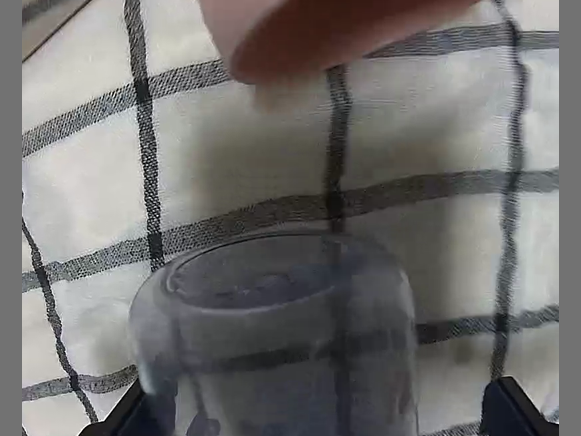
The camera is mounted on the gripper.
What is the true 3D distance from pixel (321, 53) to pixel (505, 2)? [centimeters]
Around 6.4 centimetres.
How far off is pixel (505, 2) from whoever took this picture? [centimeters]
I'd say 10.6 centimetres.
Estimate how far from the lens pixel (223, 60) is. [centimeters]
I'd estimate 7.5 centimetres.
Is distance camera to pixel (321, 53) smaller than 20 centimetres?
yes
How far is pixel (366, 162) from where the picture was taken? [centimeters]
Roughly 12.2 centimetres from the viewpoint.
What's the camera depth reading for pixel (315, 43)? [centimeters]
That's 10.6 centimetres.
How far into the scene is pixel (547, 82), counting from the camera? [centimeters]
That's 11.0 centimetres.
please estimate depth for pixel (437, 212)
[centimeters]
Approximately 12.4 centimetres.
